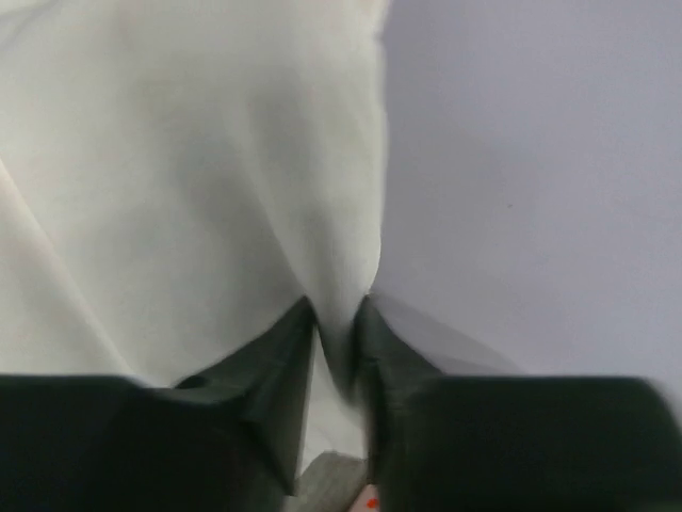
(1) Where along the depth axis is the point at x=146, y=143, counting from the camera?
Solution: Approx. 163 mm
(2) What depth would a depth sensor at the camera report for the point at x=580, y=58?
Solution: Approx. 152 mm
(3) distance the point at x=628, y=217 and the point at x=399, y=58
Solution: Approx. 122 mm
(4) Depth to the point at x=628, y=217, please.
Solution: Approx. 171 mm
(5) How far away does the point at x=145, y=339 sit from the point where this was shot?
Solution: Approx. 187 mm
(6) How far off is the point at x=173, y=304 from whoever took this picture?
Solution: Approx. 186 mm
